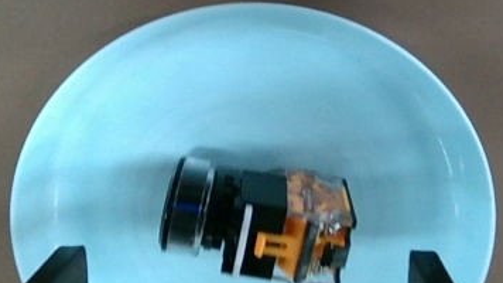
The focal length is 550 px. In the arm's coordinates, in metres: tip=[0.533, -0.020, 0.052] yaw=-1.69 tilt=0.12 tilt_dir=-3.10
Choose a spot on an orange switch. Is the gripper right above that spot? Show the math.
Orange switch: pixel (259, 225)
Going straight down, the gripper lands at: (255, 223)
Gap right in the picture ~ 0.001 m
Gap up in the picture ~ -0.002 m
Picture right, in the arm's axes = (cos(yaw), sin(yaw)) = (cos(-1.69), sin(-1.69)) = (-0.119, -0.993)
Picture up, in the arm's axes = (-sin(yaw), cos(yaw)) = (0.993, -0.119)
Move = gap right * picture right + gap up * picture up = 0.001 * (-0.119, -0.993) + (-0.002) * (0.993, -0.119) = (-0.002, -0.001) m
Target = tip + move = (0.533, -0.020) + (-0.002, -0.001) = (0.531, -0.021) m
Length of the move = sqrt((-0.002)**2 + (-0.001)**2) = 0.002 m
Lined up (within 0.02 m)? 0.002 < 0.02, so yes
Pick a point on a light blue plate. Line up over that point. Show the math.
Light blue plate: pixel (259, 85)
Going straight down, the gripper lands at: (255, 223)
Gap right in the picture ~ 0.001 m
Gap up in the picture ~ 0.039 m
Picture right, in the arm's axes = (cos(yaw), sin(yaw)) = (cos(-1.69), sin(-1.69)) = (-0.119, -0.993)
Picture up, in the arm's axes = (-sin(yaw), cos(yaw)) = (0.993, -0.119)
Move = gap right * picture right + gap up * picture up = 0.001 * (-0.119, -0.993) + 0.039 * (0.993, -0.119) = (0.039, -0.006) m
Target = tip + move = (0.533, -0.020) + (0.039, -0.006) = (0.572, -0.026) m
Length of the move = sqrt(0.039**2 + (-0.006)**2) = 0.039 m
Lined up before moving (within 0.02 m)? 0.039 >= 0.02, so no
